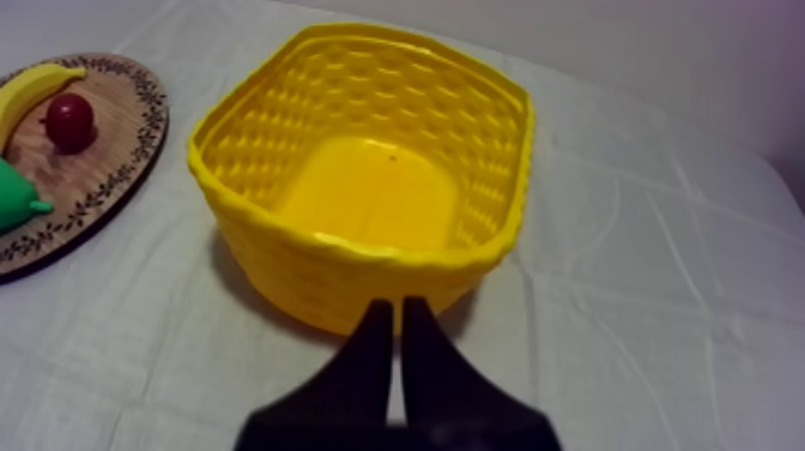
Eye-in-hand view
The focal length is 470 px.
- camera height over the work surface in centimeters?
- 26.4 centimetres.
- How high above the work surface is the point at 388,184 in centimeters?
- 0.0 centimetres.
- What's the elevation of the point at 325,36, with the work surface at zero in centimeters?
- 10.1 centimetres.
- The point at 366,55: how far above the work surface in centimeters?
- 8.5 centimetres.
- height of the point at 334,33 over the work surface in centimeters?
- 10.4 centimetres.
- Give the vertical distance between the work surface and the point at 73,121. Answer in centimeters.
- 3.2 centimetres.
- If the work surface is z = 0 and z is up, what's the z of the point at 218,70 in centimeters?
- 0.0 centimetres.
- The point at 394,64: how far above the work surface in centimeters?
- 8.1 centimetres.
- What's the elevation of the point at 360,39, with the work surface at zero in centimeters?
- 9.8 centimetres.
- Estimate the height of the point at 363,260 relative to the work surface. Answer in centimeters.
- 10.3 centimetres.
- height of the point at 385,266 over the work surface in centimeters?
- 10.1 centimetres.
